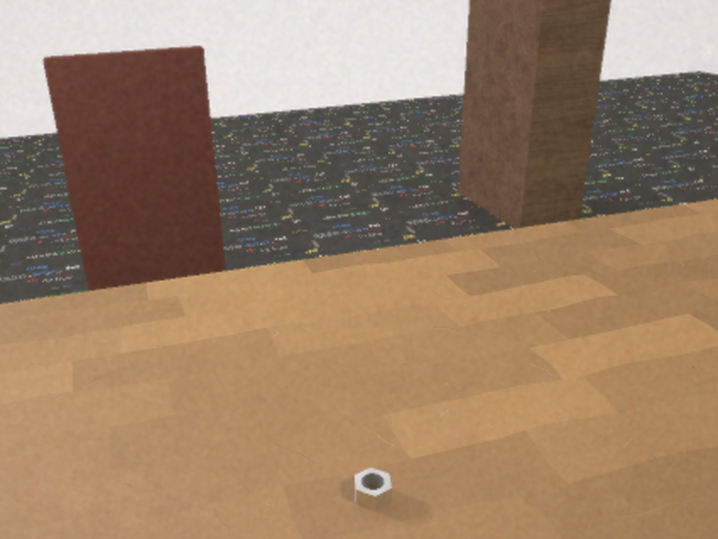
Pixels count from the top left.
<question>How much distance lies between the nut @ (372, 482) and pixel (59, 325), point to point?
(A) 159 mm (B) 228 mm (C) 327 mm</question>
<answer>(A)</answer>
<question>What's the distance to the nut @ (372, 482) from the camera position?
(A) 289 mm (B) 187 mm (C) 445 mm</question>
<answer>(B)</answer>
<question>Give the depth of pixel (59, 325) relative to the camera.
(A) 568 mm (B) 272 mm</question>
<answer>(B)</answer>
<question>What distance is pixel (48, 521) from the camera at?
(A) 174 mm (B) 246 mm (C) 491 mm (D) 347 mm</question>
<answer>(A)</answer>
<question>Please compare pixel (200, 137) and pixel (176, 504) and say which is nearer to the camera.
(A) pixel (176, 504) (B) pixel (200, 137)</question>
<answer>(A)</answer>
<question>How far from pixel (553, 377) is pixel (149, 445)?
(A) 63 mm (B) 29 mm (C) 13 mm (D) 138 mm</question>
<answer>(D)</answer>
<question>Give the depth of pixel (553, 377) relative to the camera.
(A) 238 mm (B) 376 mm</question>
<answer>(A)</answer>
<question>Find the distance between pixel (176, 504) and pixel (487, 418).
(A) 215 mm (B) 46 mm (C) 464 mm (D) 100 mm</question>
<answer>(D)</answer>
